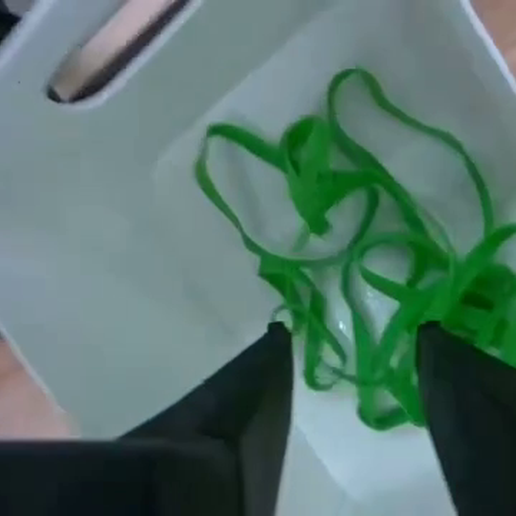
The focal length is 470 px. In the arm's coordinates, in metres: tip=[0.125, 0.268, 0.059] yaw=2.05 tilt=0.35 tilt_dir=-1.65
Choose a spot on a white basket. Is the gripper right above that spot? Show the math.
White basket: at (101, 258)
Where the gripper would land: (387, 296)
Gap right in the image ≈ -0.094 m
Gap up in the image ≈ 0.013 m
Image right, in the arm's axes = (cos(yaw), sin(yaw)) = (cos(2.05), sin(2.05)) = (-0.461, 0.887)
Image up, in the arm's axes = (-sin(yaw), cos(yaw)) = (-0.887, -0.461)
Move = gap right · image right + gap up · image up = -0.094 · (-0.461, 0.887) + 0.013 · (-0.887, -0.461) = (0.032, -0.089) m
New position = tip + move = (0.125, 0.268) + (0.032, -0.089) = (0.157, 0.179) m
Distance to move = √(0.032² + (-0.089)²) = 0.095 m
Lined up (within 0.02 m)? 0.095 ≥ 0.02, so no
